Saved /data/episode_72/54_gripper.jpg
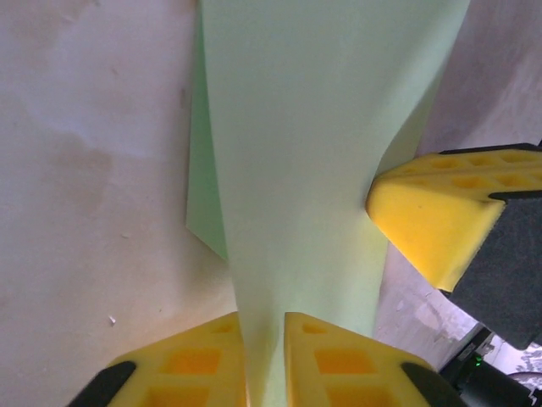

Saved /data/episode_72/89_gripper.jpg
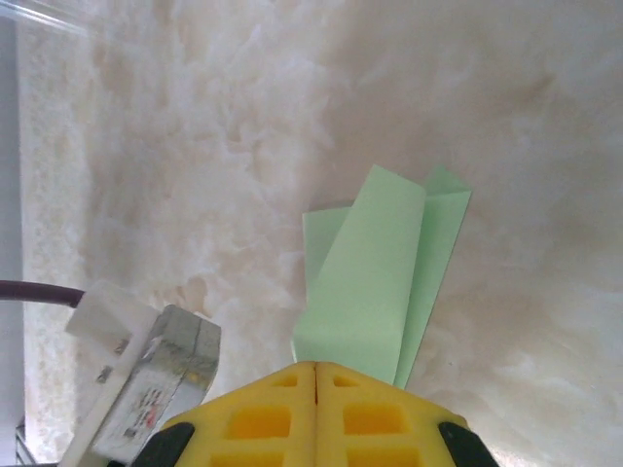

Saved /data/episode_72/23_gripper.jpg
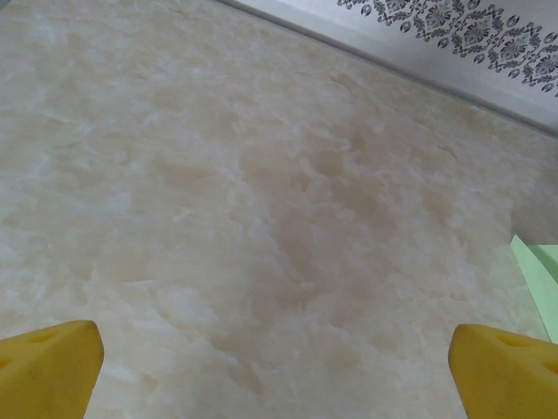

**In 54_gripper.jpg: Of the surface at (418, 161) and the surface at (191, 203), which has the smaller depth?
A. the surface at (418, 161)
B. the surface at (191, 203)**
B.

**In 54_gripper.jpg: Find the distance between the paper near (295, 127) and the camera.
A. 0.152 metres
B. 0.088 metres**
B.

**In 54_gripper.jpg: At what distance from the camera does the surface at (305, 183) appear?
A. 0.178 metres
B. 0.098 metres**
B.

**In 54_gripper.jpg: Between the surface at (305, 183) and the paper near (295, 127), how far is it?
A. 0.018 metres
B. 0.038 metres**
A.

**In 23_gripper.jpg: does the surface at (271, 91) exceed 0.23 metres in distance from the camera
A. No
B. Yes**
B.

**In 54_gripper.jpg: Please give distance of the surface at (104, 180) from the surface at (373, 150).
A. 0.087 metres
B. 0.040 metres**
A.

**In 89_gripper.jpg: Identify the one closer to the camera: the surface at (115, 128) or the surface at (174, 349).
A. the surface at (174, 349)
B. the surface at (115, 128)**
A.

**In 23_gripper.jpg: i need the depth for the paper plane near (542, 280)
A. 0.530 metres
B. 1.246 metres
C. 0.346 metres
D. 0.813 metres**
C.

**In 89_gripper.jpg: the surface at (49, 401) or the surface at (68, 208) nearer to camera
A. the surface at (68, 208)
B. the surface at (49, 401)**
A.

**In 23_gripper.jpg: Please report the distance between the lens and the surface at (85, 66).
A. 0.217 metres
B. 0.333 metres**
B.

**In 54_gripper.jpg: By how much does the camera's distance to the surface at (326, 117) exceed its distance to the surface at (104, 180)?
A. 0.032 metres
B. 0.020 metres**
A.

